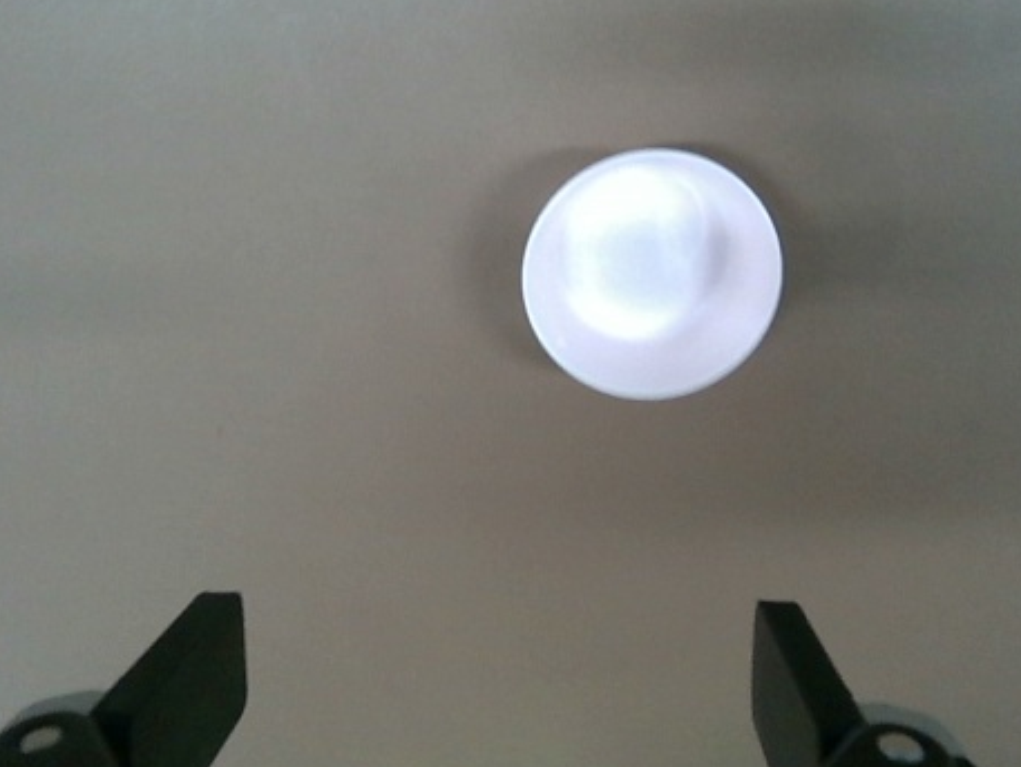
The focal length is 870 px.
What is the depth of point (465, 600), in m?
0.504
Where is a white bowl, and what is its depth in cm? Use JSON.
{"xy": [653, 269], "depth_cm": 42.9}
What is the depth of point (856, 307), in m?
0.445
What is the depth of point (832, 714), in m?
0.115
